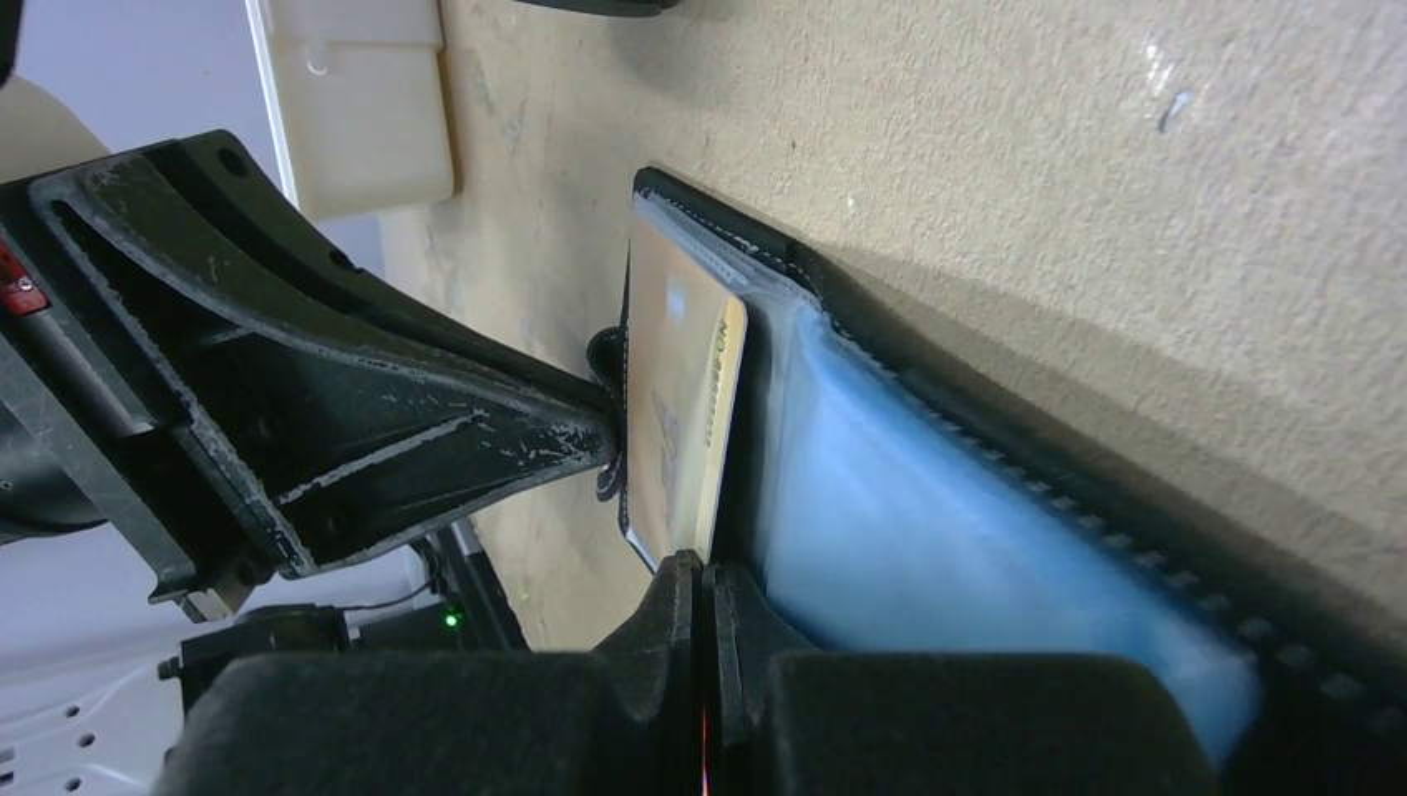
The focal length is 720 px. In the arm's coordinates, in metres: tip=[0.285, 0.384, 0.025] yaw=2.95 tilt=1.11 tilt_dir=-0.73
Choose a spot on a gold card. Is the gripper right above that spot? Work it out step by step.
Gold card: pixel (686, 310)
Going straight down, the gripper lands at: (707, 535)
Error right in the image: about -0.006 m
Error up in the image: about 0.046 m
Image right, in the arm's axes = (cos(yaw), sin(yaw)) = (cos(2.95), sin(2.95)) = (-0.982, 0.190)
Image up, in the arm's axes = (-sin(yaw), cos(yaw)) = (-0.190, -0.982)
Move = error right * image right + error up * image up = -0.006 * (-0.982, 0.190) + 0.046 * (-0.190, -0.982) = (-0.003, -0.046) m
Target = tip + move = (0.285, 0.384) + (-0.003, -0.046) = (0.282, 0.338) m
Distance to move = sqrt((-0.003)^2 + (-0.046)^2) = 0.046 m
Lined up (within 0.02 m)? 0.046 >= 0.02, so no
